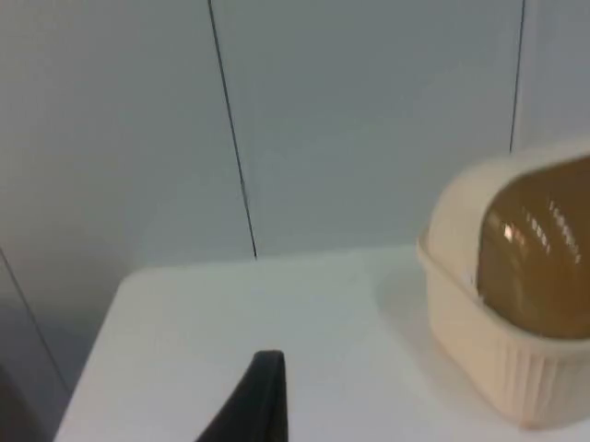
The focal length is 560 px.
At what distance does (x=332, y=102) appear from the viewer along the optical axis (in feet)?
2.572

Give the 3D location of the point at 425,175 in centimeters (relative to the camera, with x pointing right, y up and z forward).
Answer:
(19.0, 8.4, 85.1)

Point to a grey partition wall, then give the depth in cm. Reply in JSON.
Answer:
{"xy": [350, 121], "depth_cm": 79.9}

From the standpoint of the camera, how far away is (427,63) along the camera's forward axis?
760 mm

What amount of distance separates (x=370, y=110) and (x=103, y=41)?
36.2 cm

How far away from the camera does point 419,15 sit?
0.725 meters

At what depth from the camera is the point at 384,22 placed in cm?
72.9

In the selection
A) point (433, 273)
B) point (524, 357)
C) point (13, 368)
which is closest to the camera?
point (524, 357)

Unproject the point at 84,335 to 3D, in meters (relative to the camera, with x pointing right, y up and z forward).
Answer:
(-0.376, -0.184, 0.999)

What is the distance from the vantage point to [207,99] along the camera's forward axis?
0.775 metres

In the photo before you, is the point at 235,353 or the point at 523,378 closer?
the point at 523,378

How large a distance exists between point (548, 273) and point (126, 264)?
25.55 inches

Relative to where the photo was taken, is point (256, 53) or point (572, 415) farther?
point (256, 53)

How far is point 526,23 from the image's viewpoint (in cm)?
73.6

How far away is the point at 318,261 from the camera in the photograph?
884 millimetres

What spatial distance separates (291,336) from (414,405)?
0.186 metres

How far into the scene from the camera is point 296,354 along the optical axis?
70.3cm

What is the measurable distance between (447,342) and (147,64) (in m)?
0.519
